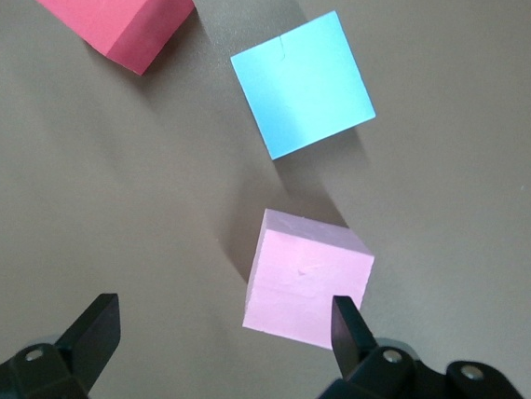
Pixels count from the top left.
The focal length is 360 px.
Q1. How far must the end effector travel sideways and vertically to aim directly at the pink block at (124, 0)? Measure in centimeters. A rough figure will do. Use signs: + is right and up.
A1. -6, +16

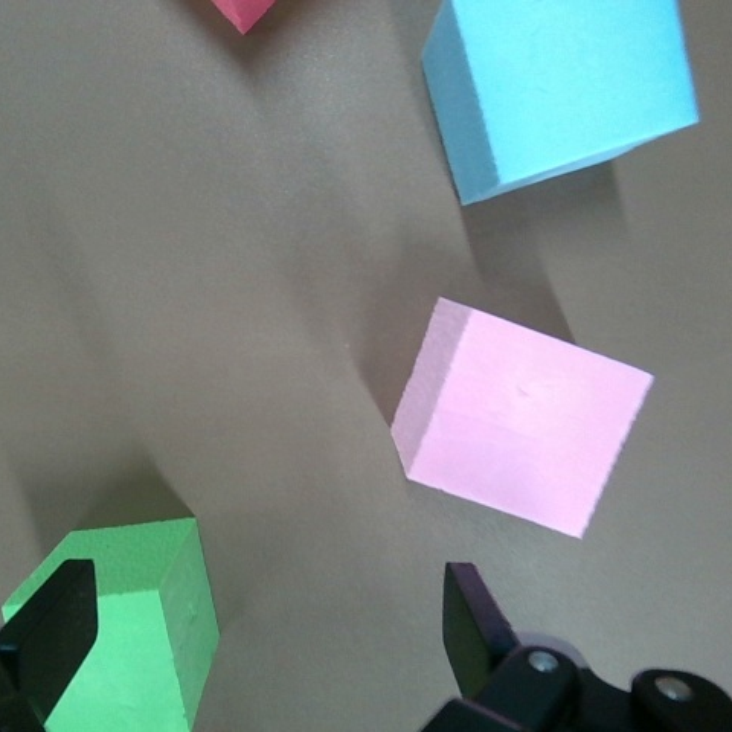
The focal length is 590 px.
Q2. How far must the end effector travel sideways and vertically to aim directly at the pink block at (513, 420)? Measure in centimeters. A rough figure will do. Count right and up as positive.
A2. +8, +4

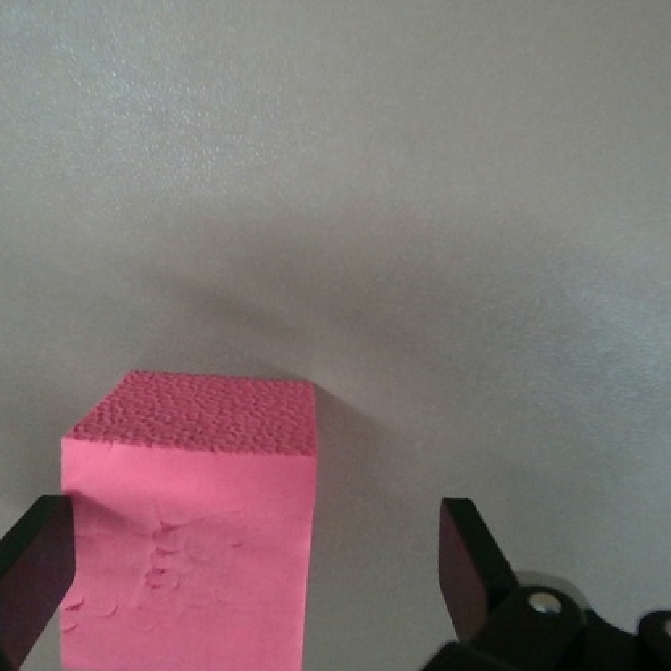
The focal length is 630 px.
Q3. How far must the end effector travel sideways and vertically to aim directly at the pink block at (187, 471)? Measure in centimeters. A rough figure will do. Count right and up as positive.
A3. -1, +2

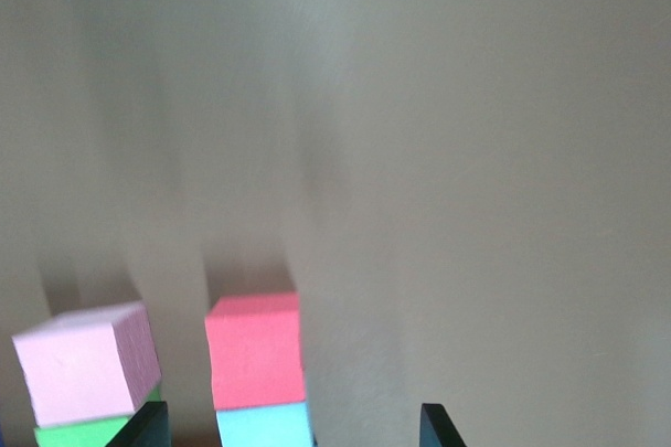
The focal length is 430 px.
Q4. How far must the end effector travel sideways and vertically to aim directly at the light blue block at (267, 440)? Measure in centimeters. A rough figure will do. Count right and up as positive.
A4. -2, -6

